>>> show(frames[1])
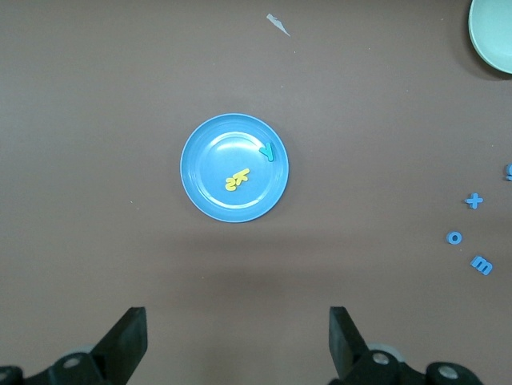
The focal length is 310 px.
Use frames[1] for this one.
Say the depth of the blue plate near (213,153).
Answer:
581 mm
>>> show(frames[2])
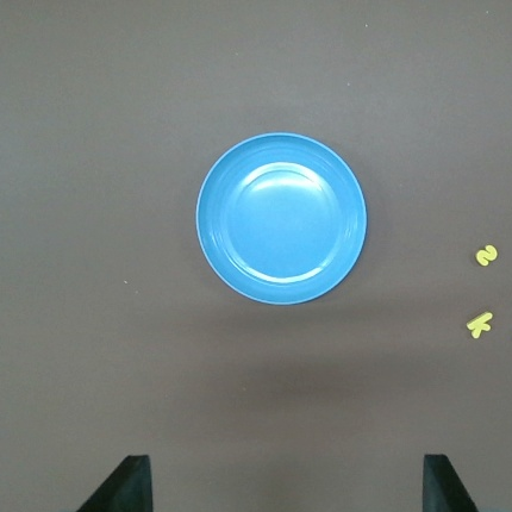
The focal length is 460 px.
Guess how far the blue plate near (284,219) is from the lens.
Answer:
554 mm
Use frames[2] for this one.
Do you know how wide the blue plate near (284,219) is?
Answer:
200 mm
